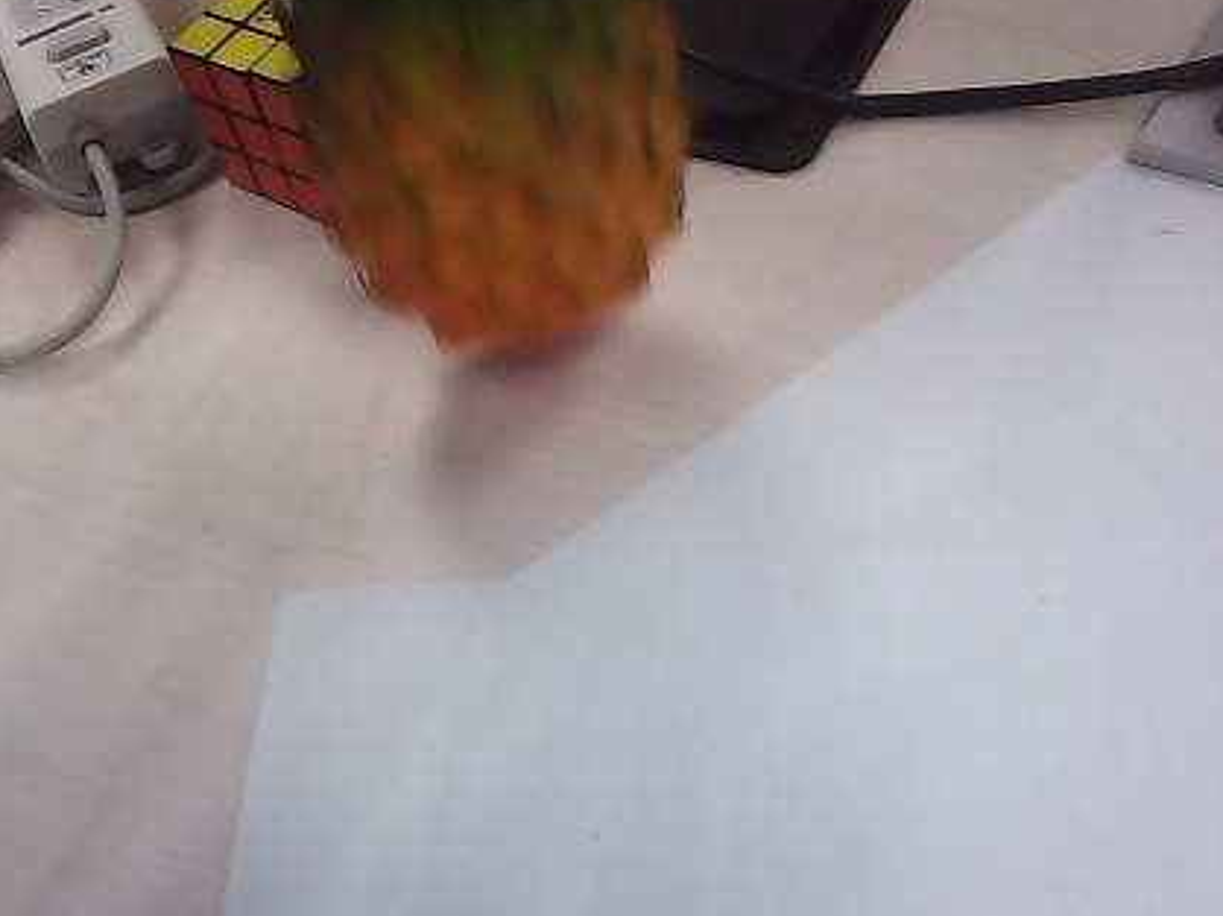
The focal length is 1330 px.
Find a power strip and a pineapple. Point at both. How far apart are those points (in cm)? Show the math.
Power strip: pixel (86, 62), depth ≈ 46.7 cm
Pineapple: pixel (495, 115), depth ≈ 30.7 cm
Difference across the image ≈ 16.1 cm
Depth difference = 46.7 - 30.7 = 16.0 cm
Straight-line distance = sqrt(difference across the image^2 + depth difference^2) = sqrt(16.1^2 + 16.0^2) = 22.7 cm
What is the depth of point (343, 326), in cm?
43.8
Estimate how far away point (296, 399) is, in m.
0.42
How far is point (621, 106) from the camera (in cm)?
31.2
